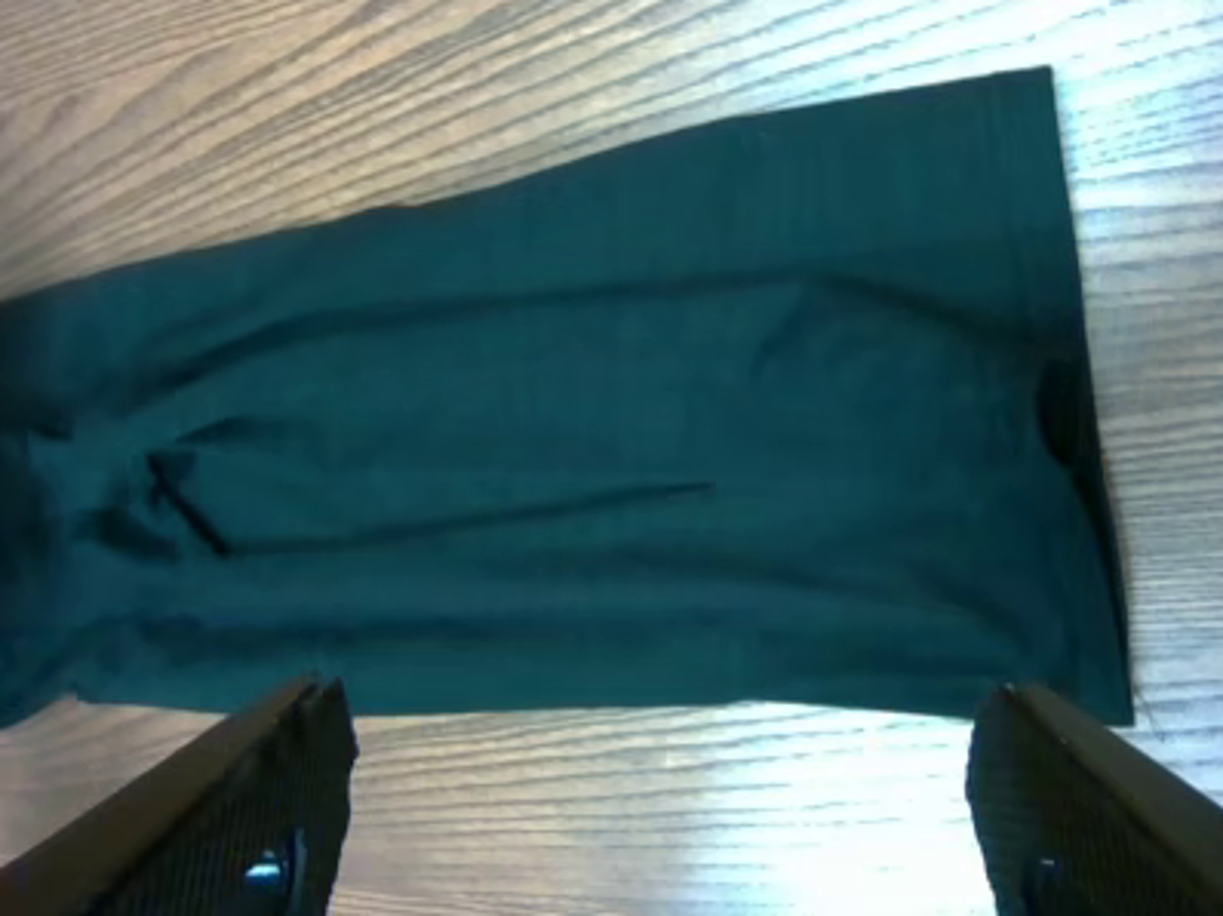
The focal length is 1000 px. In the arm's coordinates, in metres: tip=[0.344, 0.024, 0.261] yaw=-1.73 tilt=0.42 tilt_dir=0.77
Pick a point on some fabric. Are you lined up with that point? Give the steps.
Fabric: at (600, 434)
Spot straight below the gripper: (926, 334)
Offset right in the image ≈ -0.122 m
Offset up in the image ≈ -0.047 m
Image right, in the arm's axes = (cos(yaw), sin(yaw)) = (cos(-1.73), sin(-1.73)) = (-0.159, -0.987)
Image up, in the arm's axes = (-sin(yaw), cos(yaw)) = (0.987, -0.159)
Move = offset right × image right + offset up × image up = -0.122 × (-0.159, -0.987) + (-0.047) × (0.987, -0.159) = (-0.027, 0.128) m
Goal = tip + move = (0.344, 0.024) + (-0.027, 0.128) = (0.317, 0.152) m
Length of the move = √((-0.027)² + 0.128²) = 0.131 m
Lined up (within 0.02 m)? 0.131 ≥ 0.02, so no
